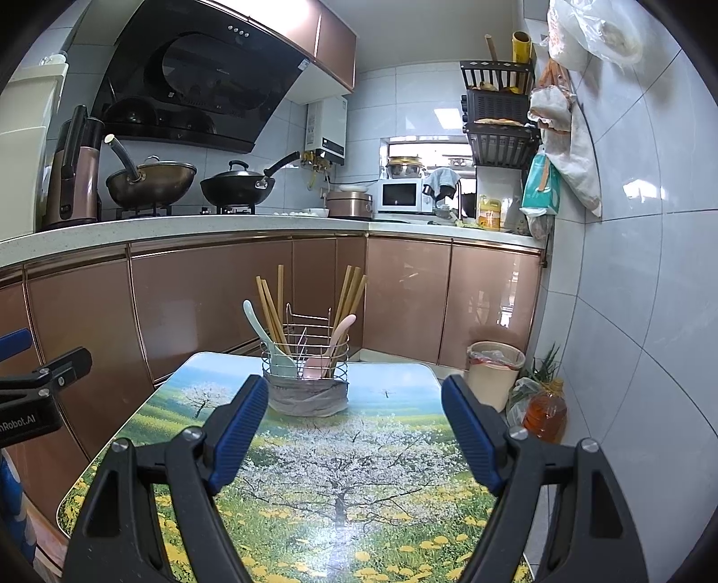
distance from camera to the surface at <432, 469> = 326 millimeters
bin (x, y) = <494, 368>
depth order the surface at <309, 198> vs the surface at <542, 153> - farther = the surface at <309, 198>
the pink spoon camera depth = 412 millimeters
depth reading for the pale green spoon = 415 millimeters
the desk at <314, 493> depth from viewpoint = 283 millimeters
